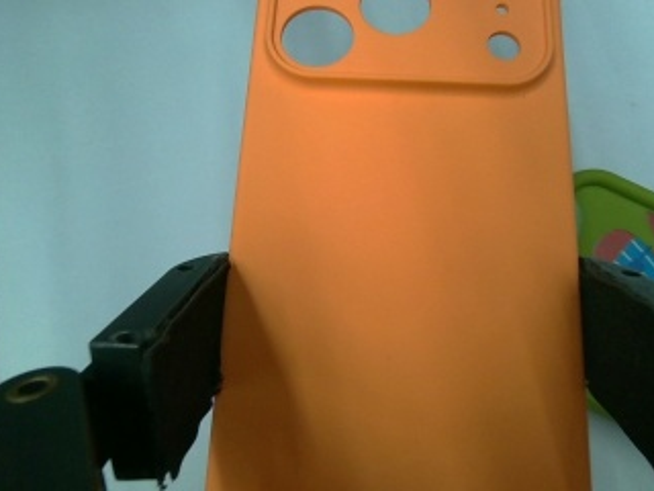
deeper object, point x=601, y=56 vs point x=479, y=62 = Point x=601, y=56.
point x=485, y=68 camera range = 3.5 inches.
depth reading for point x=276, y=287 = 3.3 inches.
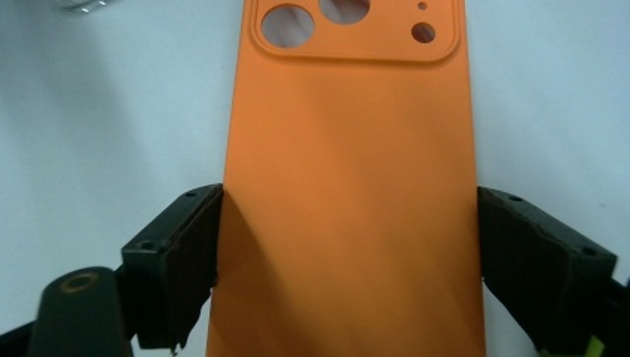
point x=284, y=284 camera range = 3.2 inches.
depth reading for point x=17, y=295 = 4.2 inches.
